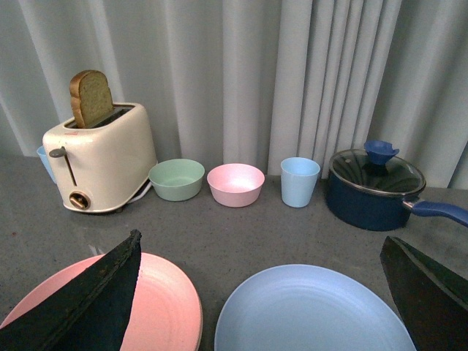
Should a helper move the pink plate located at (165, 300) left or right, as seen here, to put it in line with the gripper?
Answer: Right
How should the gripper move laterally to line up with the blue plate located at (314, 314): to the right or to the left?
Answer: Right
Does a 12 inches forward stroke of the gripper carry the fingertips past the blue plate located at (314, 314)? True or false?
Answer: True
